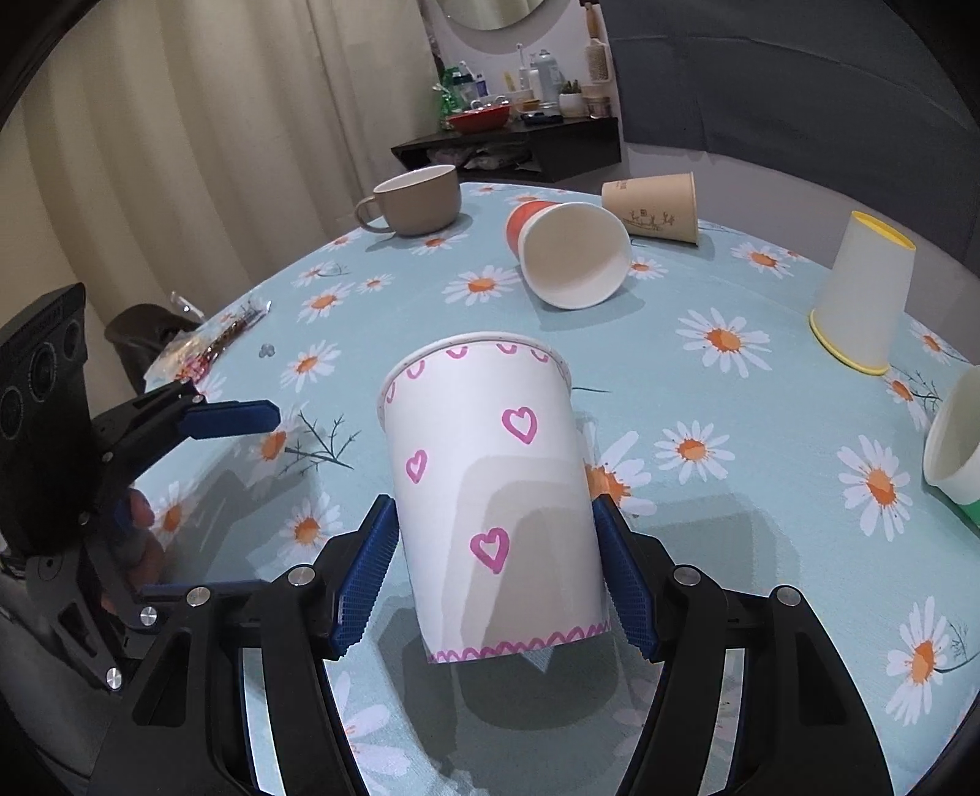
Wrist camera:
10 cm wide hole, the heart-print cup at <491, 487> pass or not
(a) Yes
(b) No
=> (a)
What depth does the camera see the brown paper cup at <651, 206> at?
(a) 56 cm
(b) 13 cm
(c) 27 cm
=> (c)
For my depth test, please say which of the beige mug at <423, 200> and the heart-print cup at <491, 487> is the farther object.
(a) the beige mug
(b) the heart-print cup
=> (a)
